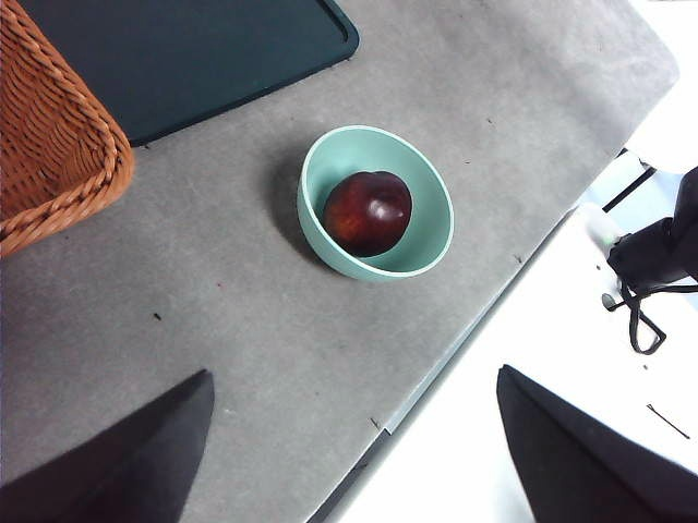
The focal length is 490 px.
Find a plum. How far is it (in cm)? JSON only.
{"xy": [368, 213], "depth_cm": 34.3}
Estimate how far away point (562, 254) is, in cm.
49.7
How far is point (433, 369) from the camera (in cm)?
37.7
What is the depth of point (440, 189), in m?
0.379
